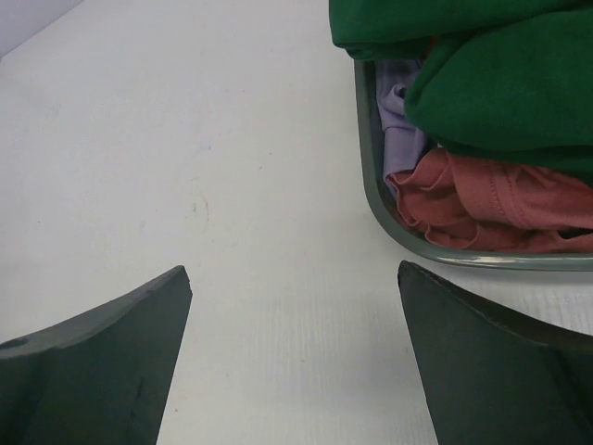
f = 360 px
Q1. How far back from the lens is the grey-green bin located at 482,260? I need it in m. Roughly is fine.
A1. 0.18 m.

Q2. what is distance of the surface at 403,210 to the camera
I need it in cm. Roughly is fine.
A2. 24 cm.

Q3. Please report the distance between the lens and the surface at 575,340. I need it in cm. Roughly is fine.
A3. 7 cm.

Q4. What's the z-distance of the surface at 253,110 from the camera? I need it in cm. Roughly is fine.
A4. 38 cm.

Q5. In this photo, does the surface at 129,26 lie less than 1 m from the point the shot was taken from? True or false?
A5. True.

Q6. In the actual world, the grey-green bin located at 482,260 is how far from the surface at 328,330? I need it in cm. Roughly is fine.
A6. 13 cm.

